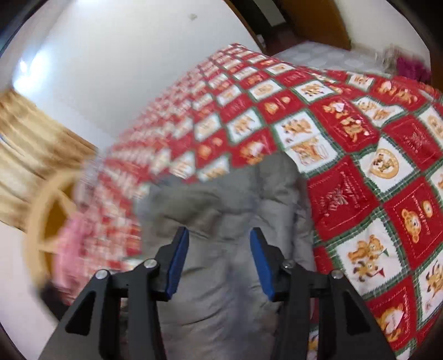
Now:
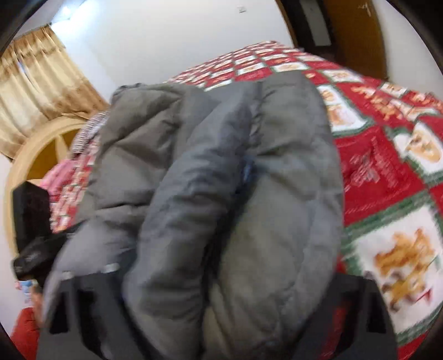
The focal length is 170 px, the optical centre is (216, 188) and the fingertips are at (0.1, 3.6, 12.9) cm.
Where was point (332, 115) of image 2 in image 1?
[311, 150]
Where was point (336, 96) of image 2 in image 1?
[312, 125]
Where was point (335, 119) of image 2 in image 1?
[314, 154]
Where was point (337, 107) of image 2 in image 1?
[314, 140]
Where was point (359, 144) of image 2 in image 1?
[333, 179]
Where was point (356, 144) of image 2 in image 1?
[331, 178]
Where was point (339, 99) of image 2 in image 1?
[315, 129]
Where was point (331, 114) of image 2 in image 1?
[310, 150]
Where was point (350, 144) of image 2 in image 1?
[326, 178]
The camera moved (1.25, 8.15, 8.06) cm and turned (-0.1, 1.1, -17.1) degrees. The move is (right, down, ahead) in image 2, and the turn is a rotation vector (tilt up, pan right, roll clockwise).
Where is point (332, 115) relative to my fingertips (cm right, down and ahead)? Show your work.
Match in image 1: (311, 150)
Lens distortion: too large to triangulate
Depth by eye ≈ 16.6 cm
Right of the camera ≈ 14.9 cm
Down from the camera ≈ -9.4 cm
Offset = (right, down, depth) - fingertips = (14.9, -9.4, 16.6) - (0.1, 3.6, 12.9) = (14.8, -13.0, 3.7) cm
Would the fingertips close on that exact spot? no
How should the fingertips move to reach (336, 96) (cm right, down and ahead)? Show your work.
Match in image 1: (312, 125)
Lens distortion: too large to triangulate
Depth by eye ≈ 18.4 cm
Right of the camera ≈ 18.6 cm
Down from the camera ≈ -14.2 cm
Offset = (right, down, depth) - fingertips = (18.6, -14.2, 18.4) - (0.1, 3.6, 12.9) = (18.5, -17.8, 5.5) cm
Would the fingertips close on that exact spot? no
